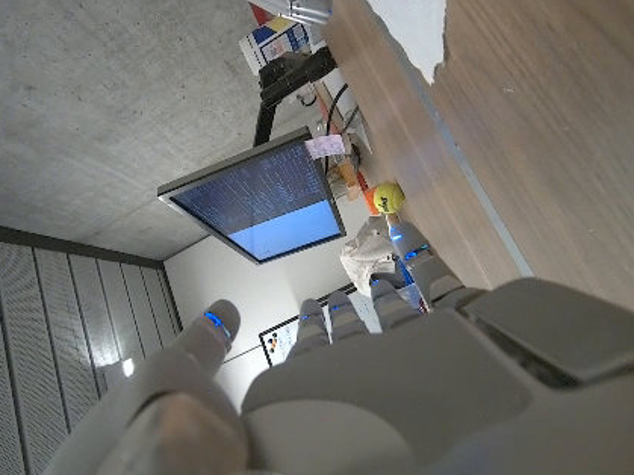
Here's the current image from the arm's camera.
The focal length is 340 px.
Given the point at x=70, y=309 and the paper towel near x=397, y=6, the farther one from the lens is the point at x=70, y=309.
The distance between the lens and the point at x=170, y=268 is 2.7 m.
From the point at x=283, y=286 to the paper towel near x=397, y=6 it is 2.3 m.
Going straight from the point at x=506, y=265 to the point at x=70, y=309 covers 2.0 m.
The point at x=283, y=286 sits 2.5 m from the camera.
Between the point at x=170, y=268 and the point at x=280, y=41, the distance is 2.1 m.
The direct distance between the point at x=3, y=369 and the point at x=109, y=285 works out to 0.8 m.
